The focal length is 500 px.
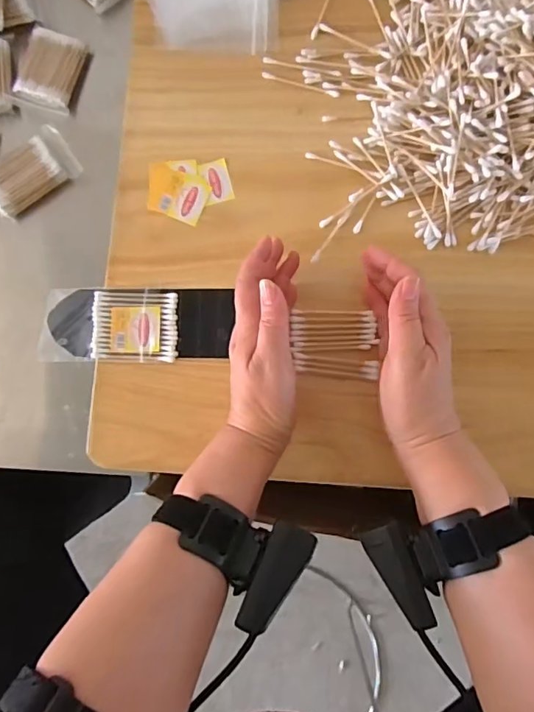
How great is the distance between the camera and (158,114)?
1.501ft

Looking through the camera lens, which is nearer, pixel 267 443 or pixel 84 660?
pixel 84 660

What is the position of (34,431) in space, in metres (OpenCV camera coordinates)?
(-0.226, 0.073, 0.491)

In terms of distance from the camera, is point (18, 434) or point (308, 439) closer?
point (308, 439)

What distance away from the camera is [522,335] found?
1.415 feet

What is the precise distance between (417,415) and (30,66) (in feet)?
1.673

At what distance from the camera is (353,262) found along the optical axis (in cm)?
43.2

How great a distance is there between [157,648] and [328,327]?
0.263 metres

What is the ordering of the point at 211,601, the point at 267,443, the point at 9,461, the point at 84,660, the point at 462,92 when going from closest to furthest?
the point at 84,660 < the point at 211,601 < the point at 267,443 < the point at 462,92 < the point at 9,461

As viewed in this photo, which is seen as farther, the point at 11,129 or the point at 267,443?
the point at 11,129

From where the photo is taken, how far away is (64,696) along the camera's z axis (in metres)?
0.260

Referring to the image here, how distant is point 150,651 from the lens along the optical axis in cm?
27.9

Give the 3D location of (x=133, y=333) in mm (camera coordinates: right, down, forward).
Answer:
(-115, -19, 434)

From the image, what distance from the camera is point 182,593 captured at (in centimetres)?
29.8

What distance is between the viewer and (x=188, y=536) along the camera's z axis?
315 millimetres

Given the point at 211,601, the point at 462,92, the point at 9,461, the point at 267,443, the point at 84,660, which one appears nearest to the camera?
the point at 84,660

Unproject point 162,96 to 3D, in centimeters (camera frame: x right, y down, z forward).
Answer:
(-9.7, -24.0, 46.0)

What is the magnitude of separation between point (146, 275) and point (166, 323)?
0.151 feet

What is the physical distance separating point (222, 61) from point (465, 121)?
0.734 ft

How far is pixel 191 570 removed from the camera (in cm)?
30.6

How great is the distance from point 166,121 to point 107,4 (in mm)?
182

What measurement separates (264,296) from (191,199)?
0.154 m

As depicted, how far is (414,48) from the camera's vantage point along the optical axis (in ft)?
1.457
